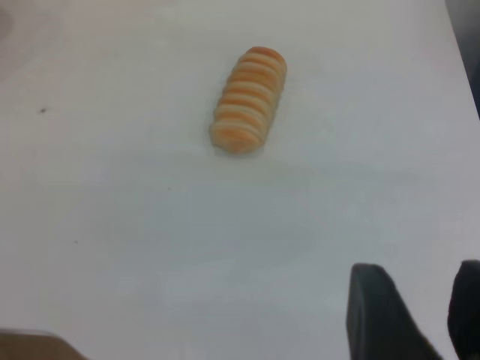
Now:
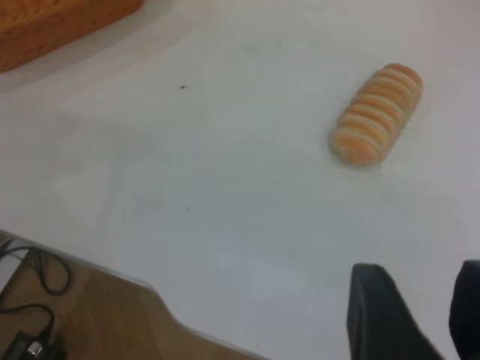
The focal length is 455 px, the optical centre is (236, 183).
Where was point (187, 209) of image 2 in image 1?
[77, 239]
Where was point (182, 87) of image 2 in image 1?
[42, 110]
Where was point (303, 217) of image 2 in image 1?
[201, 217]
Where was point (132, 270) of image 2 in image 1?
[29, 321]
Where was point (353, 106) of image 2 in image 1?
[226, 96]
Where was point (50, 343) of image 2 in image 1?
out of view
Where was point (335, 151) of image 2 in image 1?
[219, 144]
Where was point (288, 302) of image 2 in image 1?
[204, 307]
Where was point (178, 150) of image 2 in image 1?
[54, 178]
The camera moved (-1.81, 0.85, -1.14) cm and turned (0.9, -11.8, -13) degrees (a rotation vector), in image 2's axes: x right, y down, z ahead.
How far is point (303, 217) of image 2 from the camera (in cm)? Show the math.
Same point in image 1: (201, 217)
Lens distortion: small
With the camera's turn undone = (201, 217) rotated by (-0.9, 11.8, 13) degrees = (287, 226)
Shift in x = 287 - 303 = -16 px
Pixels from centre = 287 - 236 = 51 px
Depth = (focal length · move right - pixels from centre · move ahead) / shift = (455 · (-1.81) - 51 · (-1.14)) / (-16) = (-823.55 - (-58.14)) / (-16) = -765.41 / (-16) = 47.8 cm
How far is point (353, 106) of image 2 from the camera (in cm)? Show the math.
Same point in image 1: (226, 96)
Lens distortion: small
With the camera's turn undone = (226, 96) rotated by (-0.9, 11.8, 13) degrees = (339, 112)
Shift in x = 339 - 353 = -14 px
Pixels from centre = 339 - 236 = 103 px
Depth = (focal length · move right - pixels from centre · move ahead) / shift = (455 · (-1.81) - 103 · (-1.14)) / (-14) = (-823.55 - (-117.42)) / (-14) = -706.13 / (-14) = 50.4 cm
